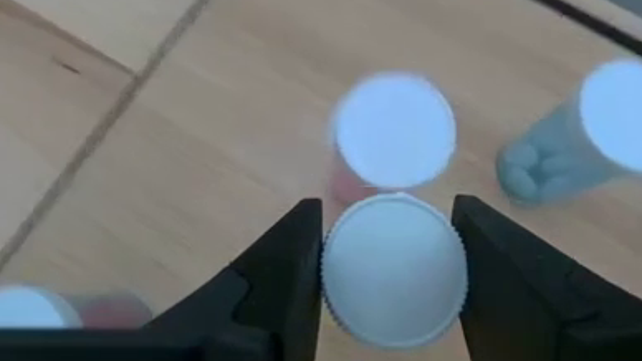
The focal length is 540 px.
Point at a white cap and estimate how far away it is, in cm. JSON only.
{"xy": [392, 260], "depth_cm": 9.3}
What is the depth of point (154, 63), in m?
0.186
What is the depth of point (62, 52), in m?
0.233
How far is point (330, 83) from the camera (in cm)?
18.4
